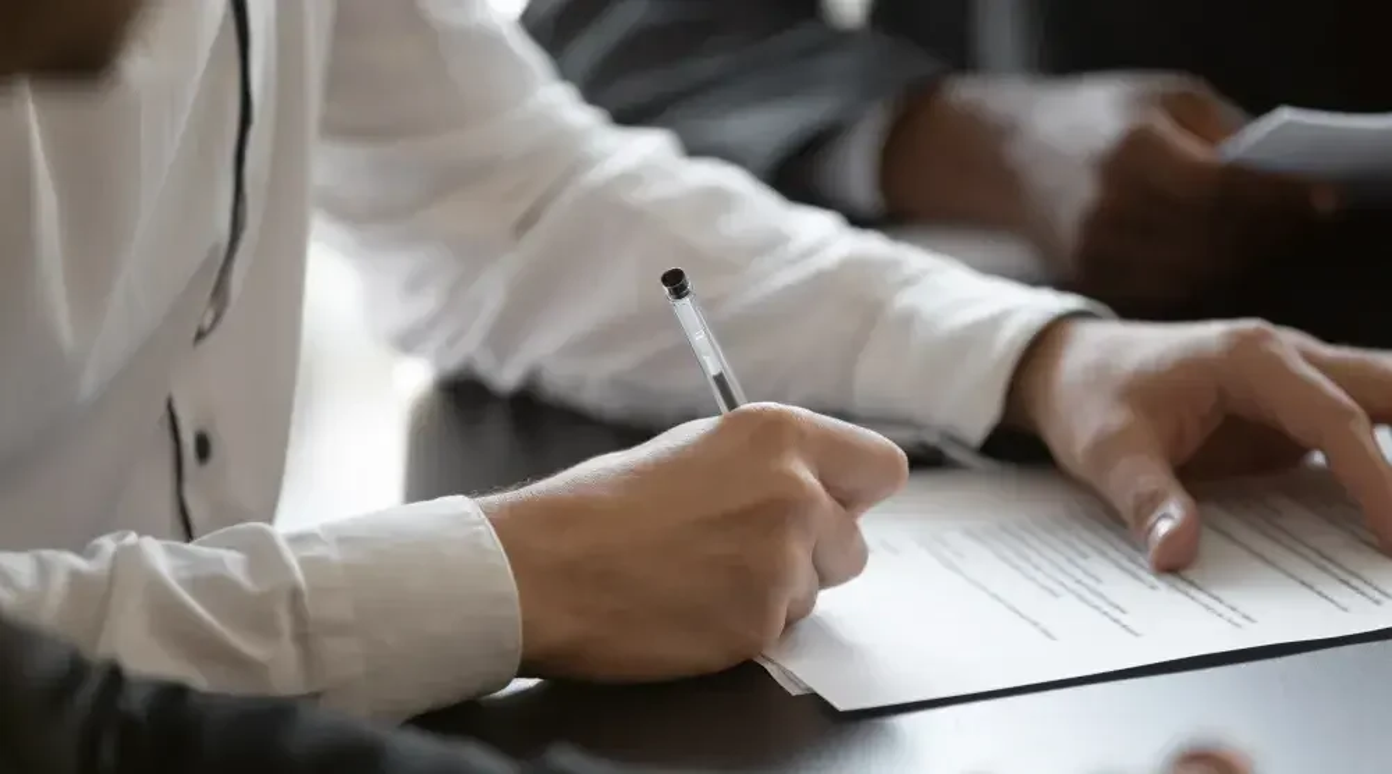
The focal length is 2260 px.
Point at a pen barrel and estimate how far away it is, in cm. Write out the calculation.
Pixel: (709, 355)
Edges: (681, 299), (735, 408)
Size in pixels = √((735 − 681)² + (408 − 299)²) = 122 px
Physical size ≈ 4.5 cm
Depth = focal length × physical size / size in pixels = 2260 × 4.5 / 122 = 83.4 cm
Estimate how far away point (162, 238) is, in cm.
89.8
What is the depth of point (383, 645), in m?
0.734
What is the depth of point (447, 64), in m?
1.073
